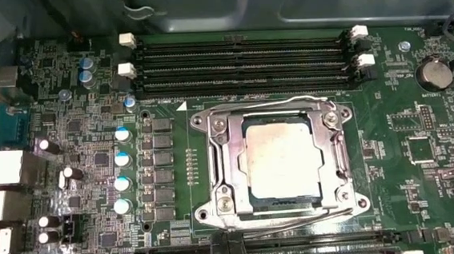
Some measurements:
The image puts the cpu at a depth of one hundred eighty-six millimetres.
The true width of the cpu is fifty millimetres.
